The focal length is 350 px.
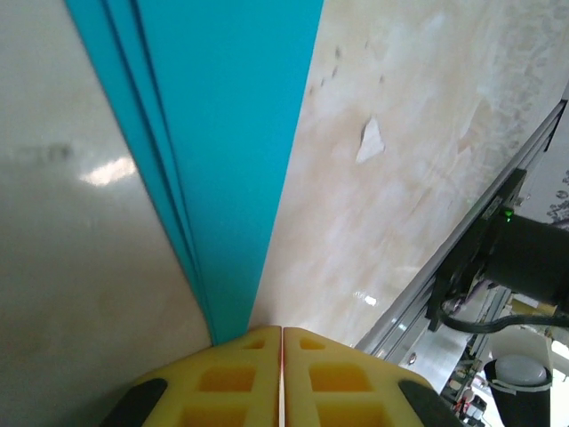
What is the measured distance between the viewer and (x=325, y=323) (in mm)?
122

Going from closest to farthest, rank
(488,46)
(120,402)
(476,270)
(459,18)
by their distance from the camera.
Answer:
1. (120,402)
2. (459,18)
3. (488,46)
4. (476,270)

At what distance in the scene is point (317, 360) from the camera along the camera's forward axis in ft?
0.236

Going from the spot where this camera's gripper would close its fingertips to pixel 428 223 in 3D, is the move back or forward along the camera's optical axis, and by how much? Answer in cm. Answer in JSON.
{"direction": "forward", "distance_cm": 8.1}

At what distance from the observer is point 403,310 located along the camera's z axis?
8.01 inches

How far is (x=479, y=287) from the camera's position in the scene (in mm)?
325

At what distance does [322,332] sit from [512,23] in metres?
0.161

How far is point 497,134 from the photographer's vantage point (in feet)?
0.722

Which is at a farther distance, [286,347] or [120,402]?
[286,347]

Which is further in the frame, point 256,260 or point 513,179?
point 513,179

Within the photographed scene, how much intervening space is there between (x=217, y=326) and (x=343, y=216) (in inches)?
1.89

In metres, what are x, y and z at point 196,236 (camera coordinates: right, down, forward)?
(-0.014, 0.003, 0.062)

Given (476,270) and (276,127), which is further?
(476,270)

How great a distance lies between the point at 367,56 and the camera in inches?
3.21

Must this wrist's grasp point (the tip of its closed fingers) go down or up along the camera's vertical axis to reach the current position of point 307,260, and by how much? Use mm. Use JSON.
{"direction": "up", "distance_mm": 22}

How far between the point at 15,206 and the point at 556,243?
332 mm

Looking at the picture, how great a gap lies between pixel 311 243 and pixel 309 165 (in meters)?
0.023

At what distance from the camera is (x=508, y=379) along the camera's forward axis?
77.1 centimetres

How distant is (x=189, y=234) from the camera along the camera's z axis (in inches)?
2.38

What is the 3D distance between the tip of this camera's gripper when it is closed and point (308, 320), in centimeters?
1.9

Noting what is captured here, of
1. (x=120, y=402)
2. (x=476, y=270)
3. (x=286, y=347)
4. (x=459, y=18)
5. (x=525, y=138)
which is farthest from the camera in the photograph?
(x=525, y=138)

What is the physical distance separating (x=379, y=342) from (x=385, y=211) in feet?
0.319

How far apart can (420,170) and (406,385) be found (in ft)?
0.310

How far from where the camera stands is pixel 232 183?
6.3 centimetres

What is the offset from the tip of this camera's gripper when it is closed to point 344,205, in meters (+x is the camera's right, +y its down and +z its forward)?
(0.018, -0.037, 0.006)

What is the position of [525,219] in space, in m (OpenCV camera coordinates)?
(0.208, 0.002, 0.291)

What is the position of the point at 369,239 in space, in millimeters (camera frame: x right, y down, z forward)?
(32, 8, 124)
